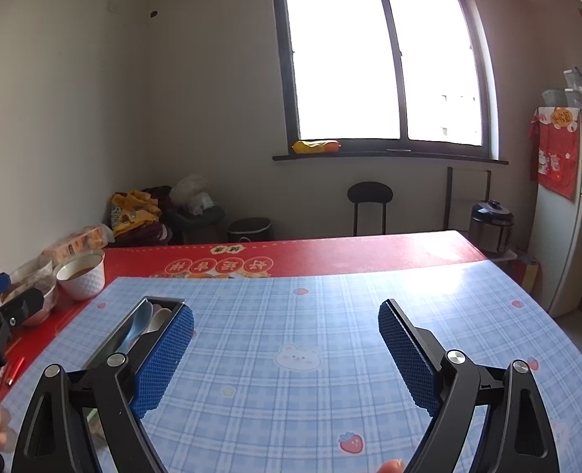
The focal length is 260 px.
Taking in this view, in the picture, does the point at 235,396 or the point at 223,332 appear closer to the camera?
the point at 235,396

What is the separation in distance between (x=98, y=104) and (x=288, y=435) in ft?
4.606

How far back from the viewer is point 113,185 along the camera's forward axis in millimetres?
1026

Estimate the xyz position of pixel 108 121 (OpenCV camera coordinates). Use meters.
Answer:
(-0.904, -0.579, 0.937)

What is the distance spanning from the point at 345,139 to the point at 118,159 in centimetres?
126.1

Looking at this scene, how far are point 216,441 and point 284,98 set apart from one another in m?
1.416

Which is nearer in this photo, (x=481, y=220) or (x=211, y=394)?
(x=211, y=394)

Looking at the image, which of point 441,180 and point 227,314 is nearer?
point 227,314

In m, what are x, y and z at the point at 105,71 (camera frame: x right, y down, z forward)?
(-0.928, -0.843, 0.831)

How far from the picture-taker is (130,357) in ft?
0.219

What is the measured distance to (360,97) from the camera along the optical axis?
1.317 metres

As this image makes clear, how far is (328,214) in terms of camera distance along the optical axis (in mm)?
1421

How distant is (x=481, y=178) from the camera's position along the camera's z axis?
4.204 ft

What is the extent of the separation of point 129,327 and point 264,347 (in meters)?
0.233

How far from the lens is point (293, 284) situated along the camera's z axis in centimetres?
51.1

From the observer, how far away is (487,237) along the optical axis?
1048mm

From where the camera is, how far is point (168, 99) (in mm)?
1232

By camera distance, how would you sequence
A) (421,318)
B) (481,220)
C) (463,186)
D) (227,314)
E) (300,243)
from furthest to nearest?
(463,186)
(481,220)
(300,243)
(227,314)
(421,318)

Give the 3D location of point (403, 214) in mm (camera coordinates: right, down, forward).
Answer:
(658, -132, 1398)

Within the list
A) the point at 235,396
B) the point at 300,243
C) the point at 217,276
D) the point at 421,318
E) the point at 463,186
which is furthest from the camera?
the point at 463,186

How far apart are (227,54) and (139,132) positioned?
67.9 centimetres

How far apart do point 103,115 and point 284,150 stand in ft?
3.237

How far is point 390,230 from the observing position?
1.433 meters
